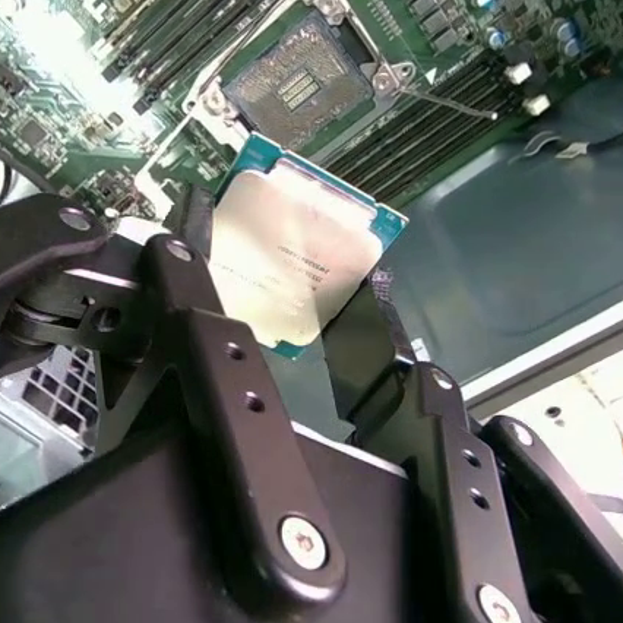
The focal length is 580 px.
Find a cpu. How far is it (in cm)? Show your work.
Pixel: (306, 249)
Endpoints: (213, 209), (353, 291)
Span in pixels = √((353 − 213)² + (291 − 209)²) = 162 px
True span ≈ 4.2 cm
Depth = focal length × true span / span in pixels = 580 × 4.2 / 162 = 15.0 cm
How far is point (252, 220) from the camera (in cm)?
13.9
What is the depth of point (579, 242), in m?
0.23
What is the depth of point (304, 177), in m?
0.14
